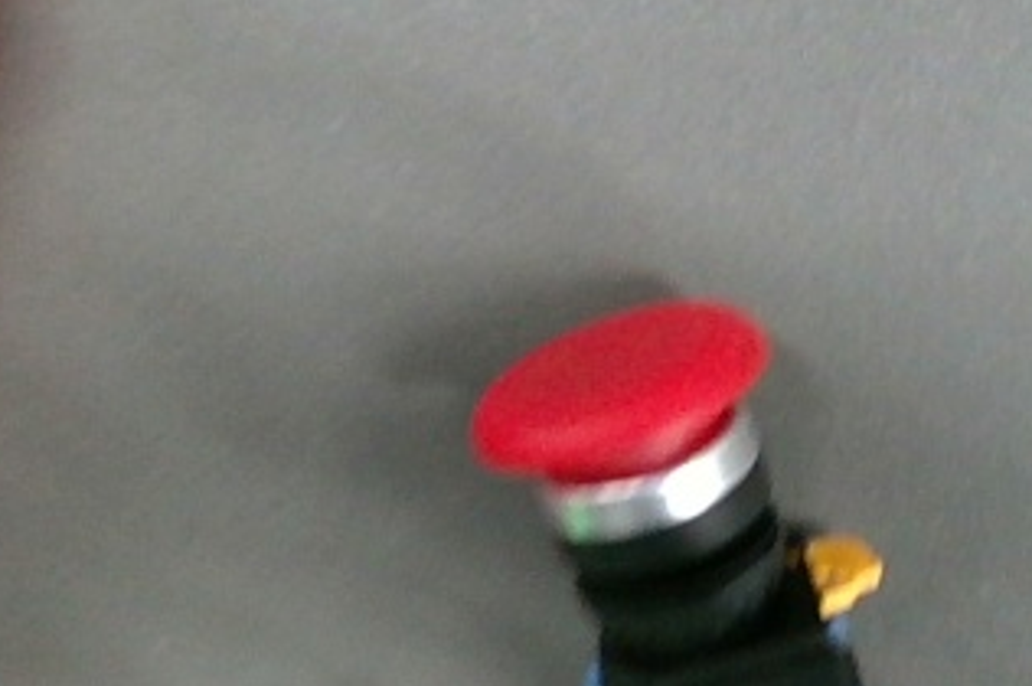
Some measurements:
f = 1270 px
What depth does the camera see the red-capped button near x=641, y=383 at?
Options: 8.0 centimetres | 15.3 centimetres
15.3 centimetres
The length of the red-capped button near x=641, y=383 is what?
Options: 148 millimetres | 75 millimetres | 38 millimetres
38 millimetres
